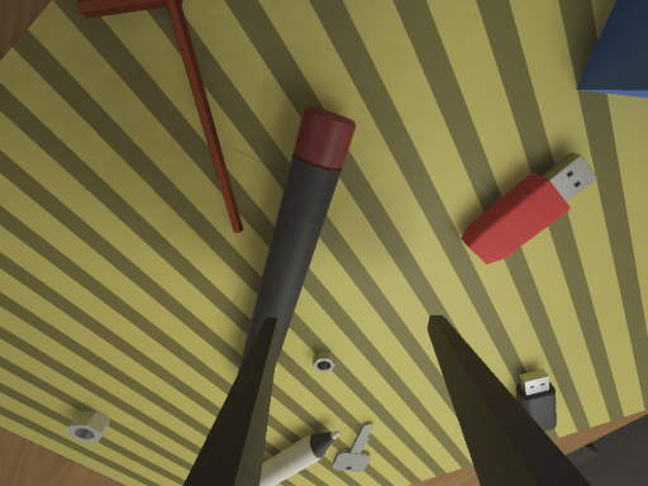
### Depth reading at the marker at (300, 217)?
Options: 0.046m | 0.092m
0.092m

### I want to know how far the hex key at (193, 77) is from the camera.
Options: 0.085m | 0.056m
0.085m

### Is it more than 0.2m from the camera to the nut at (323, 365)?
Options: Yes | No
No

### If I'm looking through this camera, how far away is the plug at (527, 209)?
Options: 0.169m | 0.100m
0.100m

### I'd like to know which is nearer the camera: the USB stick at (538, 398) or the point at (213, 143).
Options: the point at (213, 143) | the USB stick at (538, 398)
the point at (213, 143)

### Depth reading at the point at (84, 457)?
Options: 0.187m | 0.104m | 0.058m | 0.032m
0.187m

### What distance is there between the USB stick at (538, 398) and the nut at (323, 365)?
Options: 0.161m | 0.321m | 0.227m | 0.114m
0.114m

### For this image, determine the depth of the point at (91, 85).
Options: 0.031m | 0.148m | 0.053m | 0.088m
0.088m

